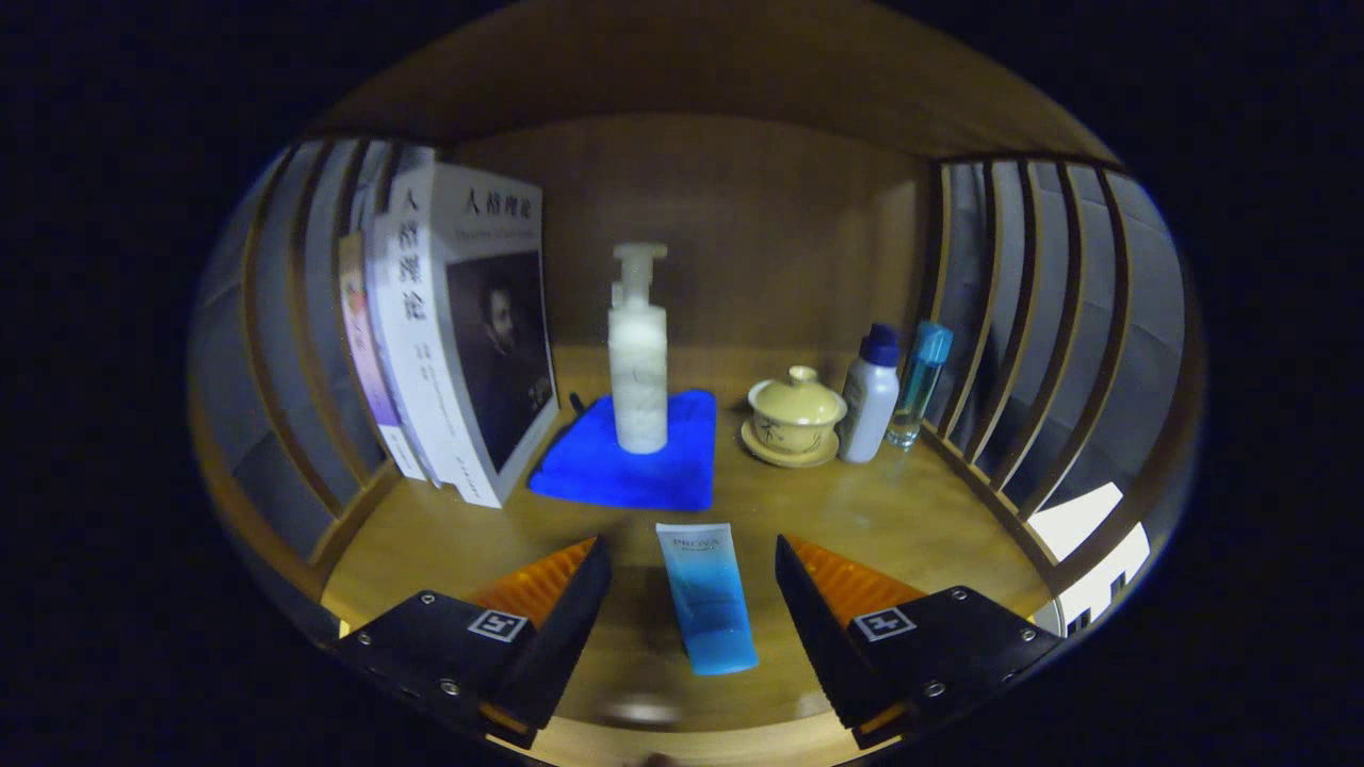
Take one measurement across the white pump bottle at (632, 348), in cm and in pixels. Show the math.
Physical span ≈ 4.0 cm
Edge pixels: (609, 348), (667, 348)
Span in the image = 667 − 609 = 58 px
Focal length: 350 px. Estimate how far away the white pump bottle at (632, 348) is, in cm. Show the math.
Distance = focal length × physical span / span in the image = 350 × 4.0 / 58 = 24.1 cm
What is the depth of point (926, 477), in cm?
25.7
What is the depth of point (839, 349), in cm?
34.9
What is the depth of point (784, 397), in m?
0.261
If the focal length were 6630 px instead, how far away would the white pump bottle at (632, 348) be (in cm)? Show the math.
Distance = focal length × physical span / span in the image = 6630 × 4.0 / 58 = 457.2 cm
